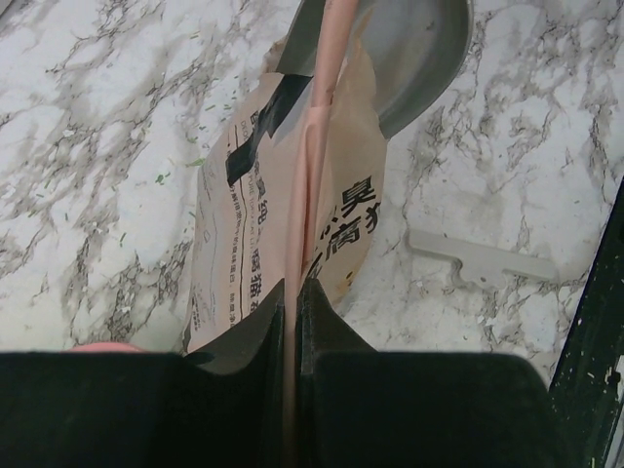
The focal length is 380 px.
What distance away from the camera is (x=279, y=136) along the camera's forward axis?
17.3cm

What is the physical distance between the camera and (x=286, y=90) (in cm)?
17.9

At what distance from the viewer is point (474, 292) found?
37.9cm

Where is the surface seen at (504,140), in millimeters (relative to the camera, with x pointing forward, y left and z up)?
(414, -206, 107)

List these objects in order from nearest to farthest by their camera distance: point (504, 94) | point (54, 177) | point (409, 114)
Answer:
point (409, 114) < point (54, 177) < point (504, 94)

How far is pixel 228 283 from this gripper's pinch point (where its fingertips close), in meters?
0.060

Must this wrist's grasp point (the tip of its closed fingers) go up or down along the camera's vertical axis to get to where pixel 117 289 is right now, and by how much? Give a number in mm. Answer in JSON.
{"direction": "down", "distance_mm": 31}

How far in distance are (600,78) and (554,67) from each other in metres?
0.053

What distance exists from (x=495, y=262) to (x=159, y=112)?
15.21 inches

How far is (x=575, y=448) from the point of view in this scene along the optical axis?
34.9 cm

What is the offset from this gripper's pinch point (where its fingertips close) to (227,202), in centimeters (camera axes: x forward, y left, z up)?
(6.8, 4.3, 3.9)

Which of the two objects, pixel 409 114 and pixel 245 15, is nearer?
pixel 409 114

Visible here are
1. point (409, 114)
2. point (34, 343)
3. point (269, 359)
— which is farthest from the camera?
point (34, 343)

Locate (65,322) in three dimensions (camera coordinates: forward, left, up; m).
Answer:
(0.368, 0.243, -0.081)

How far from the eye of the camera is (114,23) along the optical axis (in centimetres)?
44.1

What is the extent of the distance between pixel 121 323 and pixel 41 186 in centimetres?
17.2

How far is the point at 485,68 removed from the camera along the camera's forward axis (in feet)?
1.420

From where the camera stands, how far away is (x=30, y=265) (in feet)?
1.244

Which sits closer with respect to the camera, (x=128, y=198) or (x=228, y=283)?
(x=228, y=283)

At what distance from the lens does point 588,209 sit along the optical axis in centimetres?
39.9

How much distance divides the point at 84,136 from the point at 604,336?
573 mm

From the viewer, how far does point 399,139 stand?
1.357 feet

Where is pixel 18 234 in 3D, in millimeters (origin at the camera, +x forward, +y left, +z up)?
(386, 304, 5)

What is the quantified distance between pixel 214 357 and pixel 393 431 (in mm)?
52

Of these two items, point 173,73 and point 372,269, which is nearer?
point 372,269

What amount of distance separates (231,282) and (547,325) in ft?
1.084

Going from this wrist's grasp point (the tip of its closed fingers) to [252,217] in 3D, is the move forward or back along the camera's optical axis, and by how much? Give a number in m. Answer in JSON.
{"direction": "forward", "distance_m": 0.036}
